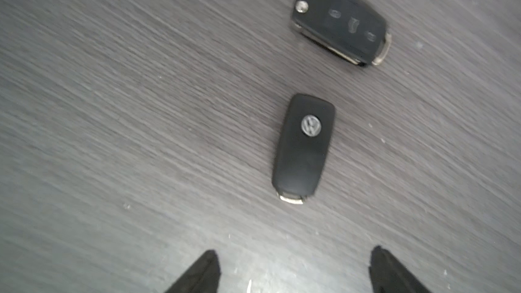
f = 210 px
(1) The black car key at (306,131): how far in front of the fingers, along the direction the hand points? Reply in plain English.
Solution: 5.7 cm.
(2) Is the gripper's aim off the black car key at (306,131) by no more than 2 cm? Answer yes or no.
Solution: no
